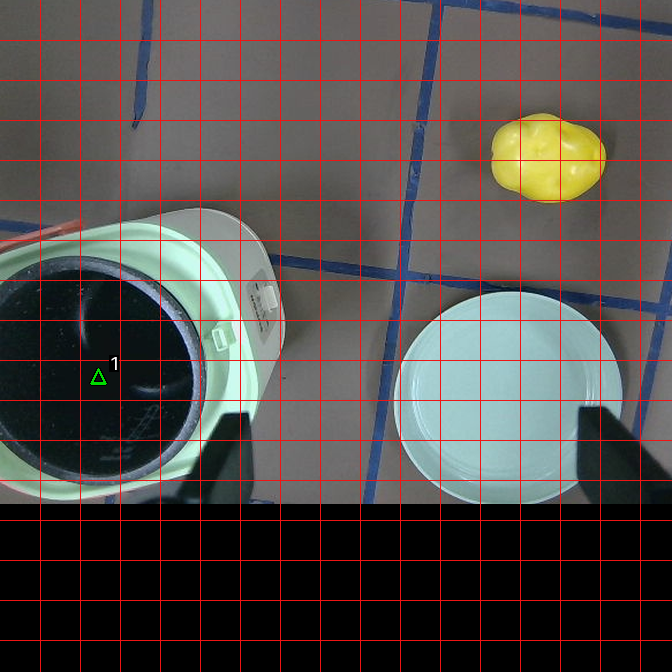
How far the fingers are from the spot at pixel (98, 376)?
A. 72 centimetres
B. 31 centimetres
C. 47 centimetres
B. 31 centimetres
